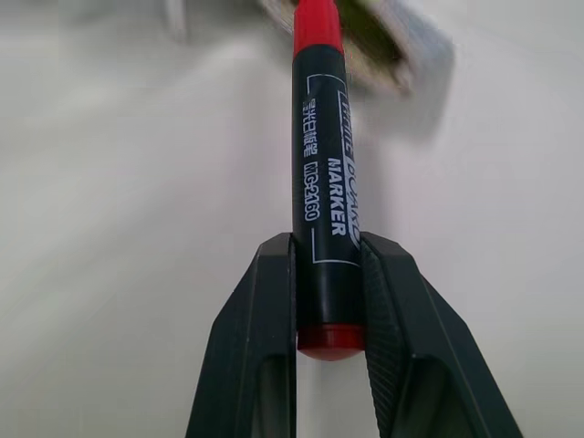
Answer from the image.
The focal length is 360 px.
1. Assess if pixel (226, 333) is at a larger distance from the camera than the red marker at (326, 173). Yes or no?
No.
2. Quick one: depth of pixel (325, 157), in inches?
About 3.7 in.
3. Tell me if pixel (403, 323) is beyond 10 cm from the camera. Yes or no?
No.
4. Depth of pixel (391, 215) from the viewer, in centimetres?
About 14.5 cm.
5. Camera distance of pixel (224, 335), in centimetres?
About 6.1 cm.
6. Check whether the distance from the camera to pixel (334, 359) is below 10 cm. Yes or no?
Yes.
